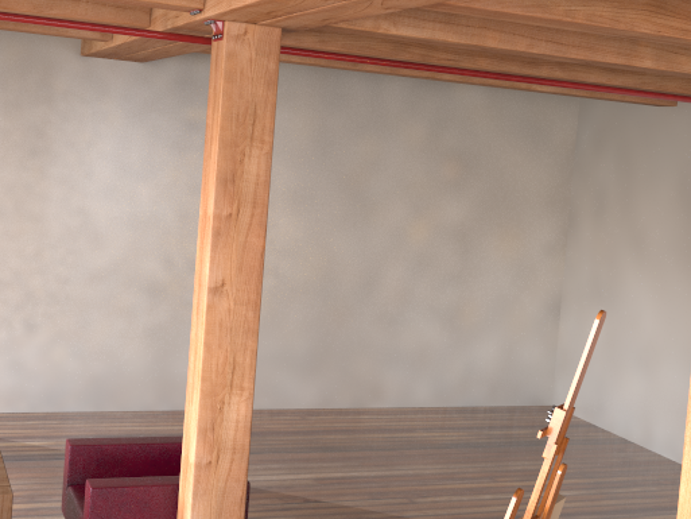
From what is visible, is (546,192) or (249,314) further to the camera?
(546,192)

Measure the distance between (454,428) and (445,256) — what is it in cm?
175

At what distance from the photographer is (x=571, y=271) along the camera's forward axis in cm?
1211

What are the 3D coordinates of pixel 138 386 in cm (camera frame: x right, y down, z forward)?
(-183, 113, 1094)

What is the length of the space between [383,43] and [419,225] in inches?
154

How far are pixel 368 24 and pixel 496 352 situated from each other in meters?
6.33

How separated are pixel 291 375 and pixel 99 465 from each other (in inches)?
163

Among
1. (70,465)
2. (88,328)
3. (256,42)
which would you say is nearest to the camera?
(256,42)

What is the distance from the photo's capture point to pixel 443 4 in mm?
4964

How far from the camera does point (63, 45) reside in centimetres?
1039

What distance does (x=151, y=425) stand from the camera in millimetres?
10459

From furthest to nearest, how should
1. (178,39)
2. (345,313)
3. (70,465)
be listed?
(345,313) > (70,465) > (178,39)

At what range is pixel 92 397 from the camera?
10.8 m

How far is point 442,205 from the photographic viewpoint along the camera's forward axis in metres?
11.7

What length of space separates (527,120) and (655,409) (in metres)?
3.20

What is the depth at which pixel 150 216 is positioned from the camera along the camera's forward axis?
35.4 feet

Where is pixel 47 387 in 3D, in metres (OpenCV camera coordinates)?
(-2.55, 1.10, 10.68)

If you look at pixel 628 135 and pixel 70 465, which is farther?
pixel 628 135

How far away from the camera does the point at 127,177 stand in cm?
1069

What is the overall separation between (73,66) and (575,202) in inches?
200

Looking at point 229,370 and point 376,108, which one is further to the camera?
point 376,108

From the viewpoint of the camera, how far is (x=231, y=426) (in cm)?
635

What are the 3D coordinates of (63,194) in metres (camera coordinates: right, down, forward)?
(-2.40, -0.56, 10.54)
